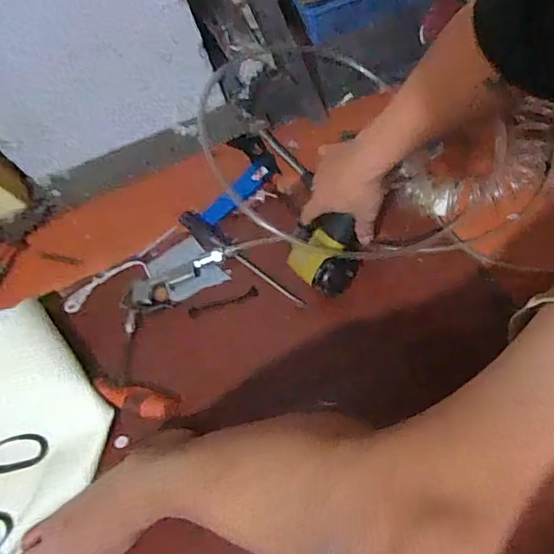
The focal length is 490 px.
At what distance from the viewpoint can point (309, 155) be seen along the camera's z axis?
79.2cm

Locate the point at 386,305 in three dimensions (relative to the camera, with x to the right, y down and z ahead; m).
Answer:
(0.152, 0.038, 0.644)

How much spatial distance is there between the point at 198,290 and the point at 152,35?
353 millimetres

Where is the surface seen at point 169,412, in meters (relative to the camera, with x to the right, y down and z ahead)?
(-0.120, 0.165, 0.636)

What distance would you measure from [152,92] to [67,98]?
0.365 feet

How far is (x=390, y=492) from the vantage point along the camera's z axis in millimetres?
257

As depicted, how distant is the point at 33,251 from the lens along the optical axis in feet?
2.581

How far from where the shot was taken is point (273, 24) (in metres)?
0.803

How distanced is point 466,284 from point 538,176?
198mm

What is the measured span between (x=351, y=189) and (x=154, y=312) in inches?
13.04

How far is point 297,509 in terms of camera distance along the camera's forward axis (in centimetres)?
29.3

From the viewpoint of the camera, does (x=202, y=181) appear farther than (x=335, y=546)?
Yes

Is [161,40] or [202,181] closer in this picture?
[161,40]

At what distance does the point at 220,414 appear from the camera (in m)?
0.621

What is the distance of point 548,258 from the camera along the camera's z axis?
24.57 inches

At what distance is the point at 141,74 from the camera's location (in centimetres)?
76.9

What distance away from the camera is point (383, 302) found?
64.5cm

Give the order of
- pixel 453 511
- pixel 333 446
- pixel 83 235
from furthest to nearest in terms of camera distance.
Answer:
pixel 83 235, pixel 333 446, pixel 453 511

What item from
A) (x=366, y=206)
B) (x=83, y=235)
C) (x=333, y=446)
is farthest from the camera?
(x=83, y=235)

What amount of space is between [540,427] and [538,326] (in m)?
0.088

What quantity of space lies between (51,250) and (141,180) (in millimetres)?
162

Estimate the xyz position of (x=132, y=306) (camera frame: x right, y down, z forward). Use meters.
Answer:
(-0.179, 0.040, 0.706)
